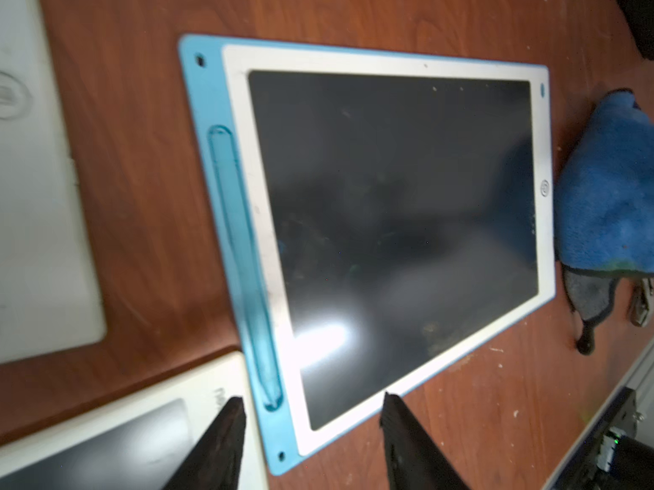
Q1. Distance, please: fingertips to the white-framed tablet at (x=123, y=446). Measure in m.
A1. roughly 0.08 meters

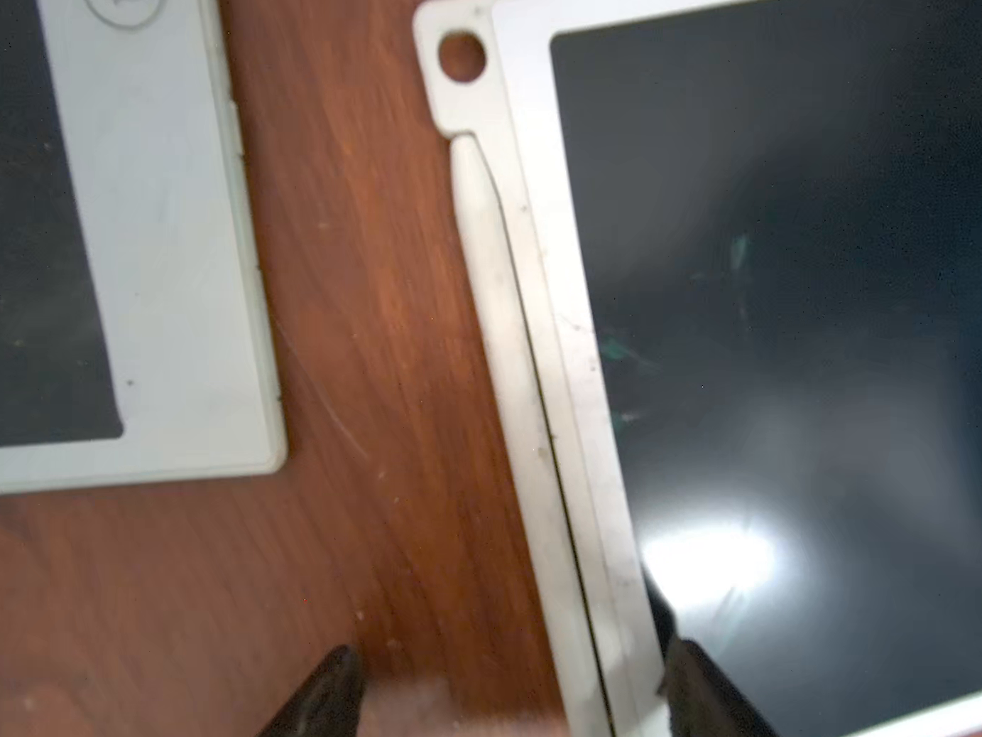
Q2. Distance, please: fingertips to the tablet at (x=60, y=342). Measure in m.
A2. roughly 0.10 meters

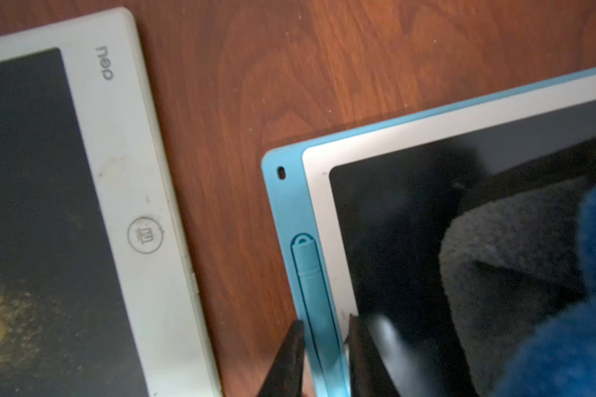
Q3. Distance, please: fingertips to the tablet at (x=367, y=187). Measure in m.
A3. roughly 0.05 meters

